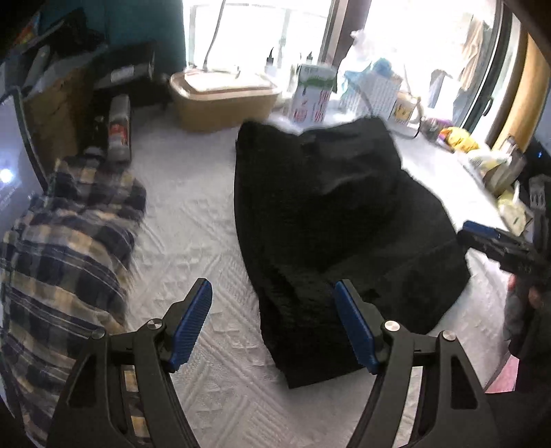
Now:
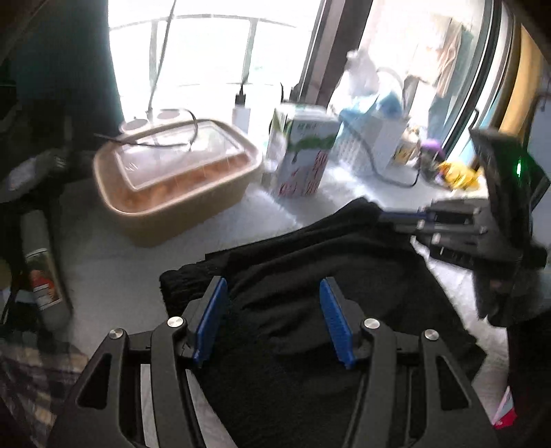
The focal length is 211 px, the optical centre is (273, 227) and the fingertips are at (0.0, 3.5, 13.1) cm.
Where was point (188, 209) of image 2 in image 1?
[230, 107]
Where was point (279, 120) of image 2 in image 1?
[294, 68]
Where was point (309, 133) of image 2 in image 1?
[313, 75]
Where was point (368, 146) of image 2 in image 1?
[366, 96]
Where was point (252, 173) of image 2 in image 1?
[276, 96]
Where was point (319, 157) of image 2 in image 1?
[322, 94]
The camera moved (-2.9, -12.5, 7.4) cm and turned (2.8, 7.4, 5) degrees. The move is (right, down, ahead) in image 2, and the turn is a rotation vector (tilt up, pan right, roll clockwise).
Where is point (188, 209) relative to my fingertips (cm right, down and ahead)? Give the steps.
Match in image 1: (230, 107)
Lens distortion: too large to triangulate
Depth by eye ≈ 16.6 cm
Right of the camera ≈ -7.1 cm
Down from the camera ≈ -1.5 cm
Offset = (right, down, depth) - fingertips = (-7.1, -1.5, 16.6) - (0.0, 3.5, 13.1) = (-7.1, -5.0, 3.5) cm
Would closing now pinch that exact spot? no
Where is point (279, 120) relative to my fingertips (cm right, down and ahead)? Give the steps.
Match in image 1: (294, 68)
Lens distortion: too large to triangulate
Depth by eye ≈ 19.6 cm
Right of the camera ≈ 0.6 cm
Down from the camera ≈ -10.9 cm
Offset = (right, down, depth) - fingertips = (0.6, -10.9, 19.6) - (0.0, 3.5, 13.1) = (0.6, -14.4, 6.5) cm
Would closing now pinch that exact spot? no
